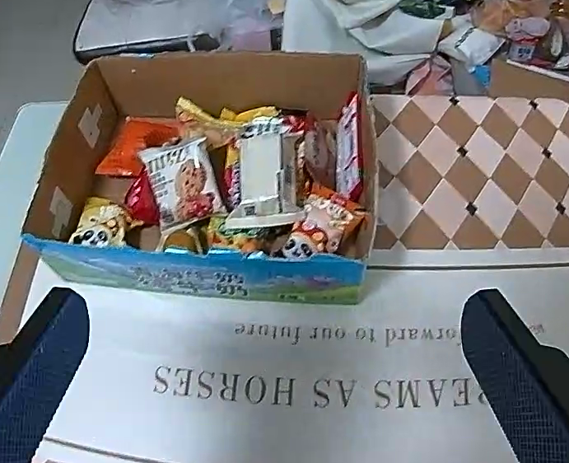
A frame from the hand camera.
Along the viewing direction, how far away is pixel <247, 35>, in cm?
approximately 111.3 cm
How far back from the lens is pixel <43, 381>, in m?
approximately 0.096 m
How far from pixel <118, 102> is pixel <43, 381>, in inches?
approximately 23.6 in
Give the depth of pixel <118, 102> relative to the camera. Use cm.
approximately 63.5 cm
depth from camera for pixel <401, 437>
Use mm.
approximately 457 mm
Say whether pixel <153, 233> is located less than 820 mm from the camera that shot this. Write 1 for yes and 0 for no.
1
